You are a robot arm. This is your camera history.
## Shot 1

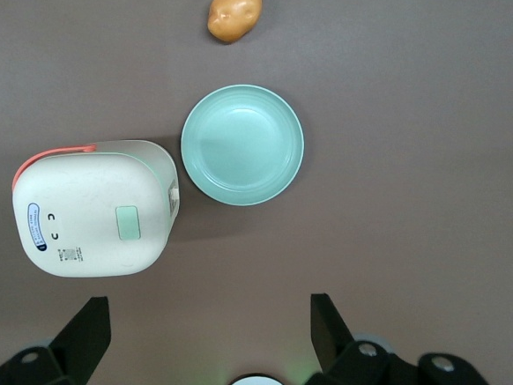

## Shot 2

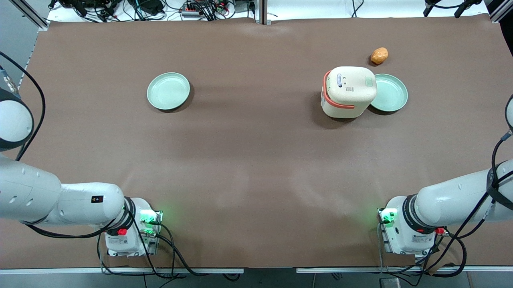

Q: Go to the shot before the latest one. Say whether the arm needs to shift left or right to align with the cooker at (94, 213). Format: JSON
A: {"estimate": "left"}
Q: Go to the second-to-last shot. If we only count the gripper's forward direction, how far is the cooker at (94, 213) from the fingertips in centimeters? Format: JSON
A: {"estimate_cm": 25.4}
